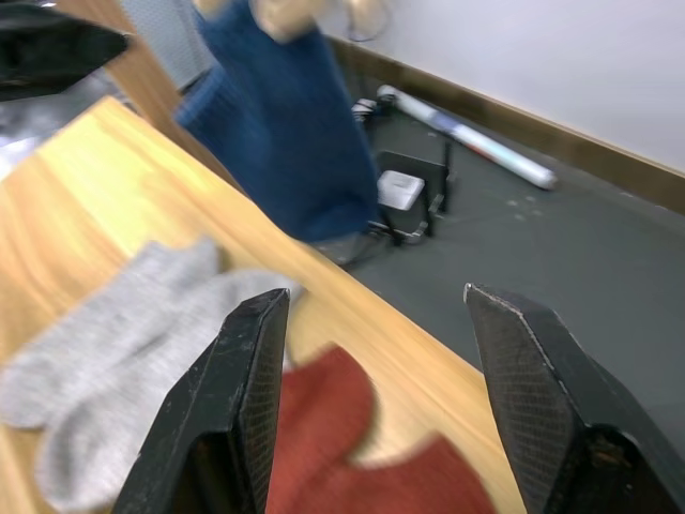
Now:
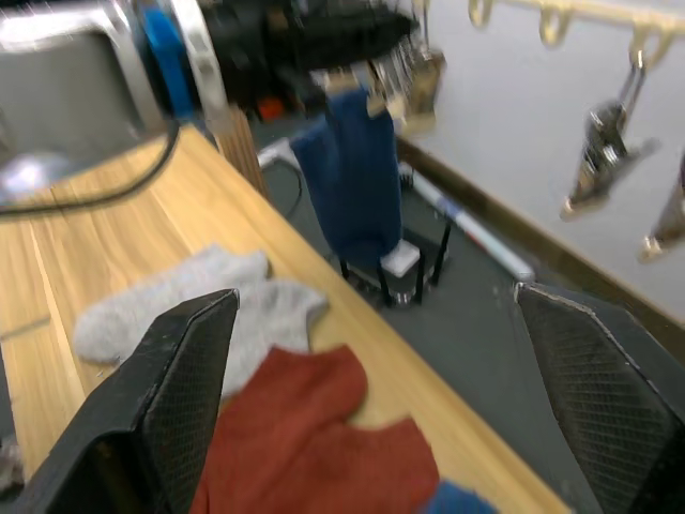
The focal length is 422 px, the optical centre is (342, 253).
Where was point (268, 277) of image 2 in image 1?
[222, 272]
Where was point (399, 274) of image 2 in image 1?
[405, 207]
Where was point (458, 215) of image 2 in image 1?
[456, 129]
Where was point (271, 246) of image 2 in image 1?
[224, 229]
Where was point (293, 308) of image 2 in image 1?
hidden
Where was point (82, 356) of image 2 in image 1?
[9, 424]
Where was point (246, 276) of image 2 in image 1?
[195, 276]
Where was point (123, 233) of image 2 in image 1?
[45, 250]
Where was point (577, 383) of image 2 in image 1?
on the gripper
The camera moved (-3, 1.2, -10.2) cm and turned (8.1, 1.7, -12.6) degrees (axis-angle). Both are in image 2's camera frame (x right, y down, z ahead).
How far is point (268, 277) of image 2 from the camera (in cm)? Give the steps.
Match in image 1: (222, 272)
Lens distortion: small
Corrected for the turn = (222, 272) rotated by (-8.1, -1.7, 12.6) degrees = (199, 304)
Disparity in x = 199 - 268 = -69 px
Pixels from centre = 199 - 342 = -143 px
Depth = (focal length * move right - pixels from centre * move ahead) / disparity = (422 * (-3) - (-143) * (-10.2)) / (-69) = (-1266 - 1458.6) / (-69) = -2724.6 / (-69) = 39.5 cm
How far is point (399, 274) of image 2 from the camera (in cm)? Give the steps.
Match in image 1: (405, 207)
Lens distortion: small
Corrected for the turn = (405, 207) rotated by (-8.1, -1.7, 12.6) degrees = (394, 280)
Disparity in y = 280 - 274 = 6 px, too small to triangulate
Estimated depth: about 107.2 cm
